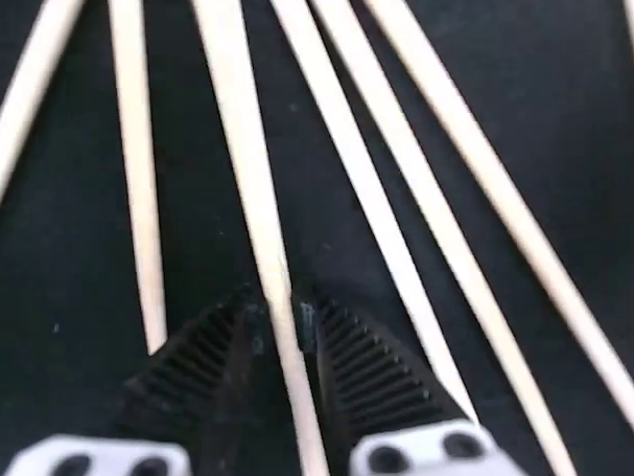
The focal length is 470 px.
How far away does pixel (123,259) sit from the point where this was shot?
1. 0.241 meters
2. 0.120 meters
2
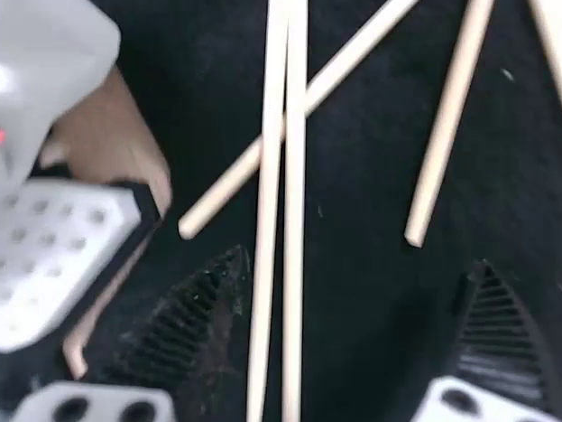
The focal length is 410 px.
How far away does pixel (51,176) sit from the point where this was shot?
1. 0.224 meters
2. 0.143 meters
2
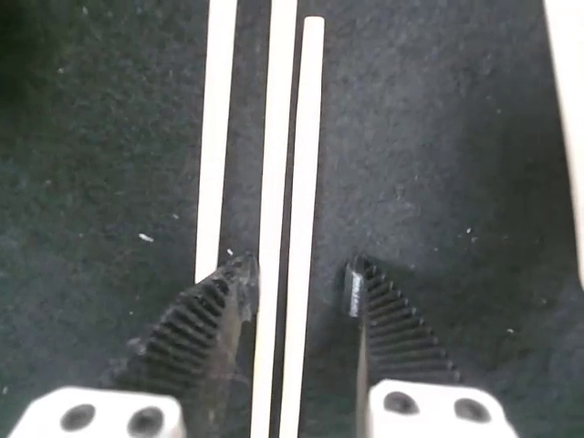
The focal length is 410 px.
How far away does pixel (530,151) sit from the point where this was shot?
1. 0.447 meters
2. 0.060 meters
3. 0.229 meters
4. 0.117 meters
4
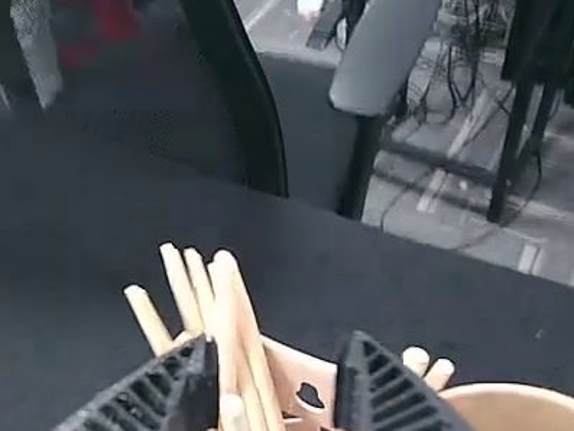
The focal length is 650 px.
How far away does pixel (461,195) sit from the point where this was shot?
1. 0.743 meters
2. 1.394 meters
2
